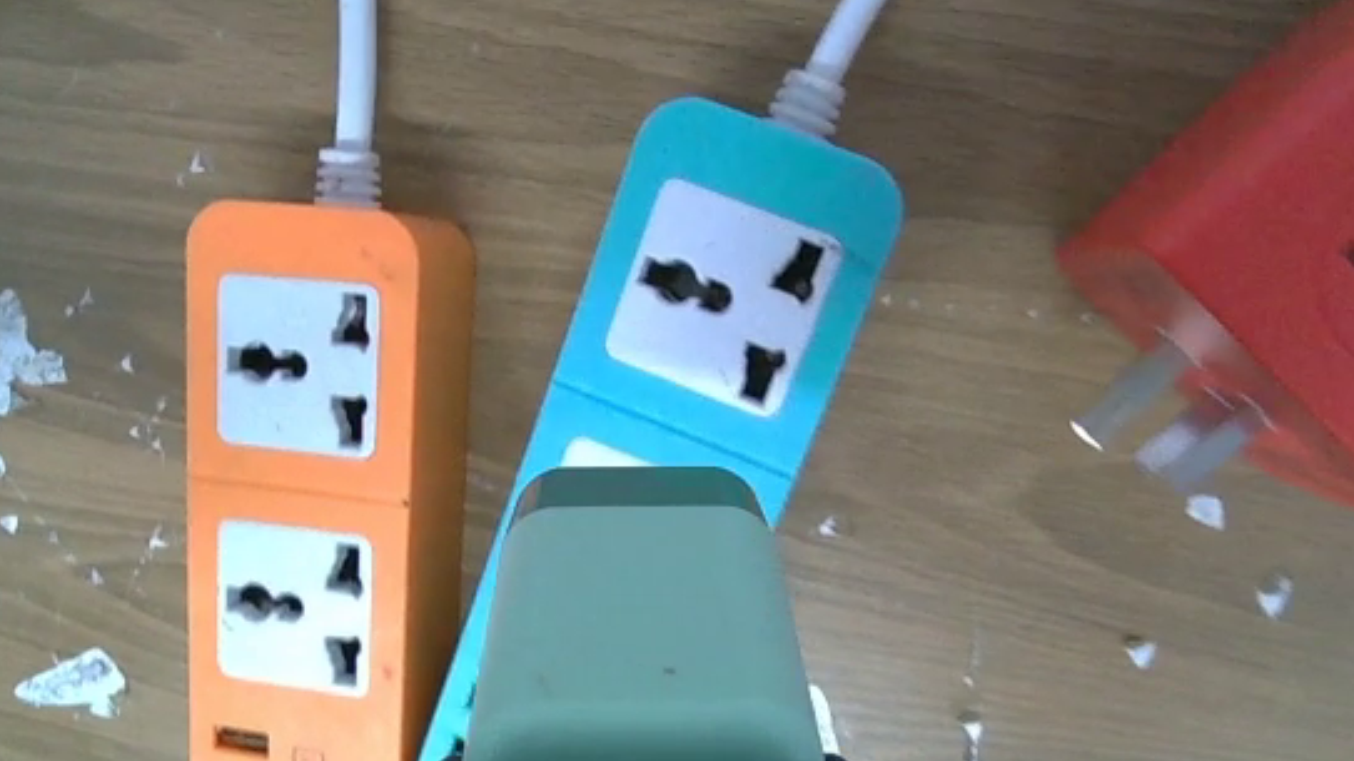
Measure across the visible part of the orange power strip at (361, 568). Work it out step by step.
True size ~ 5.6 cm
Edges: (188, 568), (460, 568)
Size in pixels = 460 - 188 = 272 px
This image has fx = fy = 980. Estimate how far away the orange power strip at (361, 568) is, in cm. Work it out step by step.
Depth = focal length * true size / size in pixels = 980 * 5.6 / 272 = 20.2 cm
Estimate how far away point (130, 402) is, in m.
0.233
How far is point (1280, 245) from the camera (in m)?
0.129
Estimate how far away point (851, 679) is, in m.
0.212
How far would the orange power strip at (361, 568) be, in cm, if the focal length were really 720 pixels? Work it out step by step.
Depth = focal length * true size / size in pixels = 720 * 5.6 / 272 = 14.8 cm
